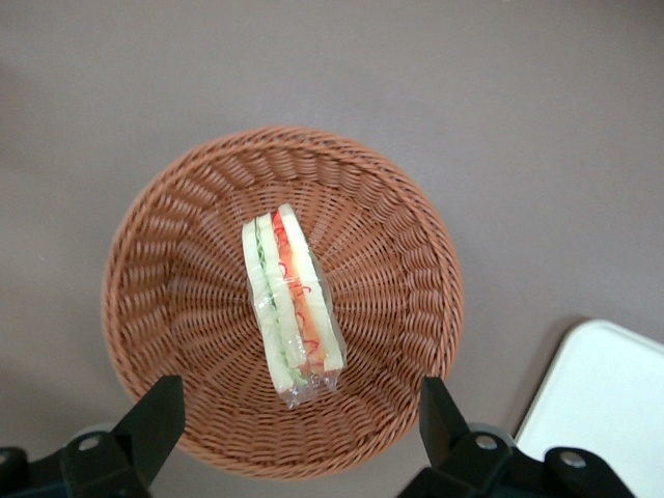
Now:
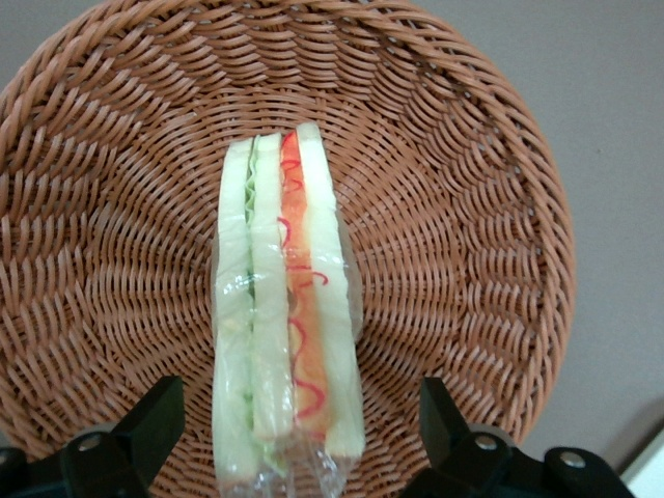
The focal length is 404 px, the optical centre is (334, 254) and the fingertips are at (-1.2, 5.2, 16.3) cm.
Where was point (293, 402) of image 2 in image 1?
[304, 348]
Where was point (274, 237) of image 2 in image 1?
[279, 273]
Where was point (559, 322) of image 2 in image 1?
[456, 314]
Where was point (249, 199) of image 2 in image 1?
[261, 256]
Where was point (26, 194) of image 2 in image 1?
[135, 281]
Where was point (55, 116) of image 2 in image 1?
[145, 234]
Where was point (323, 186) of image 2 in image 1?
[299, 240]
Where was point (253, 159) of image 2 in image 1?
[258, 232]
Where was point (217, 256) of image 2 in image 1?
[251, 290]
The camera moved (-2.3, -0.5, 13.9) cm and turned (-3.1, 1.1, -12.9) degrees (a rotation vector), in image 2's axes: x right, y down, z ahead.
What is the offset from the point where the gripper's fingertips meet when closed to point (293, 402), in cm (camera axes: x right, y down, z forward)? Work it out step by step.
Same point in image 1: (304, 348)
Lens distortion: small
Corrected for the turn = (304, 348) rotated by (3.1, -1.1, 12.9) degrees = (279, 316)
Shift in y = 316 − 402 = -86 px
Pixels from centre = 316 − 254 = 62 px
Depth = (focal length × move down − pixels from centre × move ahead) ÷ shift = (404 × (-0.5) − 62 × 13.9) ÷ (-86) = (-202 − 861.8) ÷ (-86) = -1063.8 ÷ (-86) = 12.4 cm
Right of the camera = (x − centre x) × depth ÷ focal length = (293 − 334) × 12.4 ÷ 404 = -1.3 cm
Down from the camera = (y − centre y) × depth ÷ focal length = (402 − 254) × 12.4 ÷ 404 = 4.5 cm
Offset = (right, down, depth) − fingertips = (-1.3, 4.5, 12.4) − (-1.2, 5.2, 16.3) = (-0.1, -0.7, -3.9) cm
Between the fingers? maybe
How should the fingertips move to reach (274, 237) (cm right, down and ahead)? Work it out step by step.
Same point in image 1: (279, 273)
Lens distortion: small
Corrected for the turn = (279, 273) rotated by (3.1, -1.1, 12.9) degrees = (271, 238)
Shift in x = 271 − 274 = -3 px, too small to triangulate
Depth ≈ 14.8 cm
Right of the camera = (x − centre x) × depth ÷ focal length = (274 − 334) × 14.8 ÷ 404 = -2.2 cm
Down from the camera = (y − centre y) × depth ÷ focal length = (237 − 254) × 14.8 ÷ 404 = -0.6 cm
Offset = (right, down, depth) − fingertips = (-2.2, -0.6, 14.8) − (-1.2, 5.2, 16.3) = (-1.0, -5.8, -1.5) cm
Between the fingers? no
